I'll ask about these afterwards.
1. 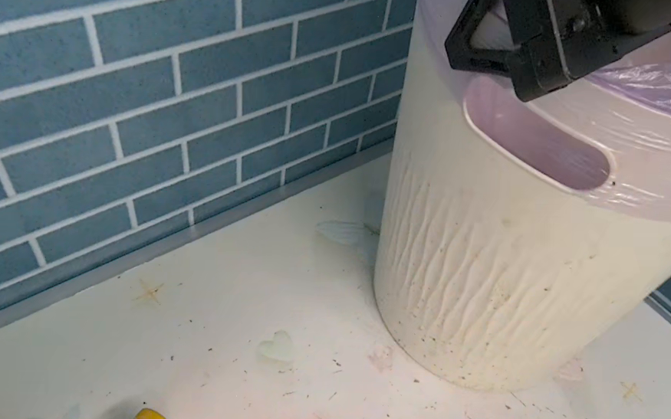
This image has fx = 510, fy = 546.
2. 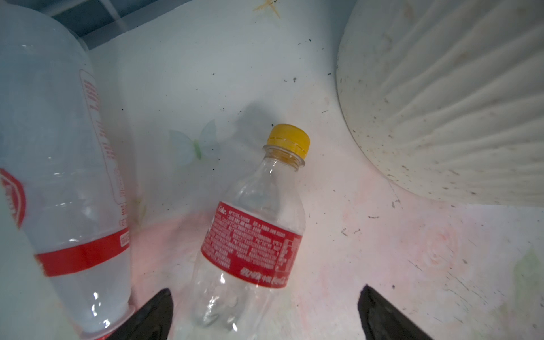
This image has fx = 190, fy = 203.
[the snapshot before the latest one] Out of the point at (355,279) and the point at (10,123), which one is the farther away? the point at (355,279)
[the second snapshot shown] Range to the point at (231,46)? 17.7 cm
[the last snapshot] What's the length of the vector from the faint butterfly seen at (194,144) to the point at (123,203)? 6.7 cm
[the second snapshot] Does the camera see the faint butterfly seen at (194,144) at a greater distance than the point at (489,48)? yes
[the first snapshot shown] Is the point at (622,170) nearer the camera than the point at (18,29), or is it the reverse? the point at (622,170)
